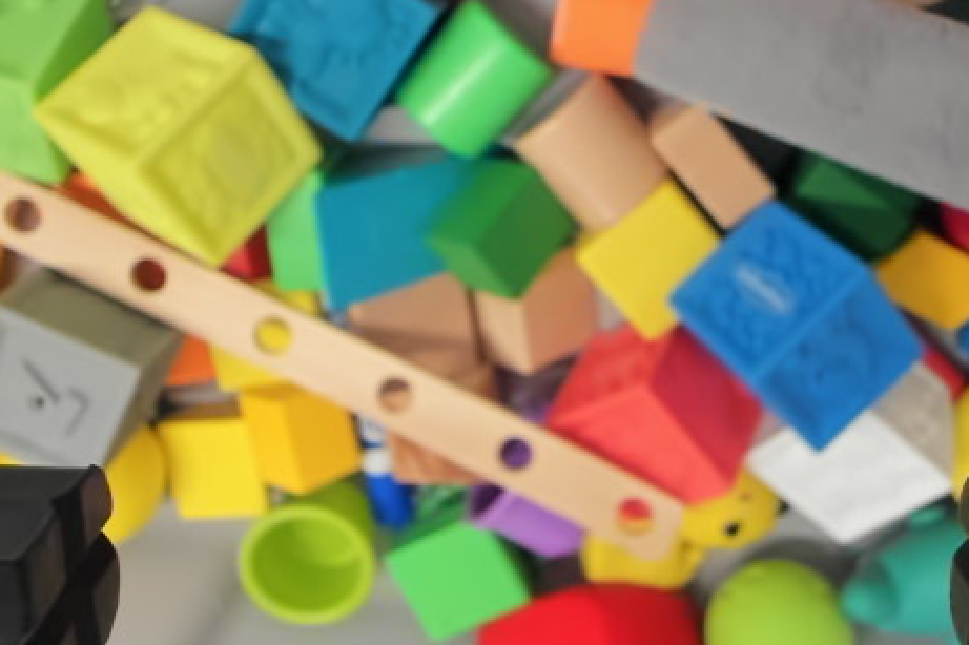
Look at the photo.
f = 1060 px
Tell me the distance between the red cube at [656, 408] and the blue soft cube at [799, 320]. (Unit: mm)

approx 65 millimetres

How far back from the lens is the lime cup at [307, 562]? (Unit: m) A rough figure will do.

Estimated at 0.47 metres.

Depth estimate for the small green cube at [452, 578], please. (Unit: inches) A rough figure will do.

Close to 17 inches.

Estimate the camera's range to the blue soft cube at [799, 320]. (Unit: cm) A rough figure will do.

I'd say 34 centimetres.

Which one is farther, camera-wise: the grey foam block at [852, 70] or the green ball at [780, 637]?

That's the green ball.

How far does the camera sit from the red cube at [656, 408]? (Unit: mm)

Looks like 375 millimetres.

